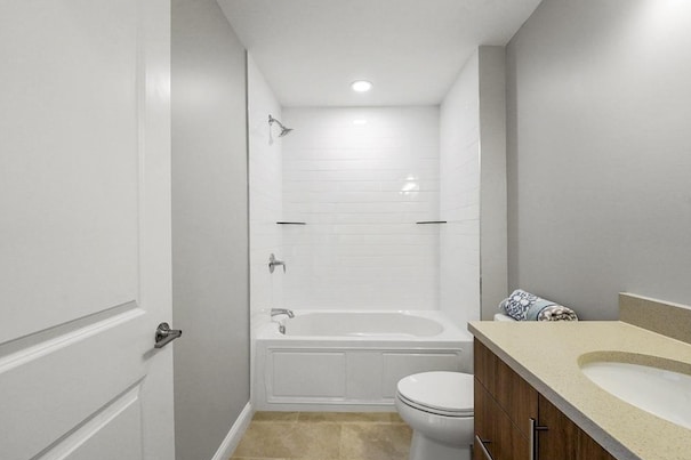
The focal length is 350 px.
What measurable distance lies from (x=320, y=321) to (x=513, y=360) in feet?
8.16

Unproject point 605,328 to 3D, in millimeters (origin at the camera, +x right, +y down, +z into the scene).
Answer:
(899, 339, 1196)

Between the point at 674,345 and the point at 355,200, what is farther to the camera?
the point at 355,200

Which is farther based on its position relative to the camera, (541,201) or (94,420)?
(541,201)

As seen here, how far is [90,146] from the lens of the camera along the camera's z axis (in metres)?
0.74

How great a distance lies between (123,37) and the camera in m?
0.85

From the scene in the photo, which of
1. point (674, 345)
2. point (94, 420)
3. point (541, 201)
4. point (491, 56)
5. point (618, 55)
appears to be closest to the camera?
point (94, 420)

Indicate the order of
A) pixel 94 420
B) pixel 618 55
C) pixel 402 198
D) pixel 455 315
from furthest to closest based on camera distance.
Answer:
pixel 402 198 → pixel 455 315 → pixel 618 55 → pixel 94 420

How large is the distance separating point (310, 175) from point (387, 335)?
1.68 meters

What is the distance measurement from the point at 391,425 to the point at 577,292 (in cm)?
143

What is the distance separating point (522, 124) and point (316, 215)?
76.3 inches

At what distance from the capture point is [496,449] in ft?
3.46

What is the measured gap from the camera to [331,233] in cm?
337

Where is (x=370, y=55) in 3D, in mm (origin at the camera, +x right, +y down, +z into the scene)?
(170, -1182, 2367)

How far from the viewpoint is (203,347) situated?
1.63 metres

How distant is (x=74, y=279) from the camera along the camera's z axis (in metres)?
0.70

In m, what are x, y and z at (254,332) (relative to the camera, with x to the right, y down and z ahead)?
(-0.63, 0.71, 2.40)

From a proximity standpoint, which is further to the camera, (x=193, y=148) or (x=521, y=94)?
(x=521, y=94)

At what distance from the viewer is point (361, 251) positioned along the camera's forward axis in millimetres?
3361

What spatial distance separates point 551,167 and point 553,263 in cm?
48

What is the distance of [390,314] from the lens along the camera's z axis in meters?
3.22

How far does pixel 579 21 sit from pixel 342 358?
7.48 feet

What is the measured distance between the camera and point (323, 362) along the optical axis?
244 cm
